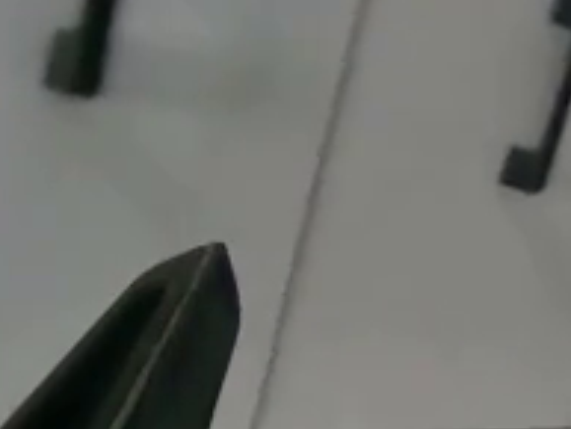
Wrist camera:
how far away is pixel [548, 226] from pixel [356, 137]
Use inches. Just the number. -> 5.1
For this image, determine the depth of pixel [457, 57]. Use inches. Just the number. -> 16.8
Tell me how far it is between pixel [471, 247] and pixel [400, 238]. Use inches. Just the number. -> 1.7
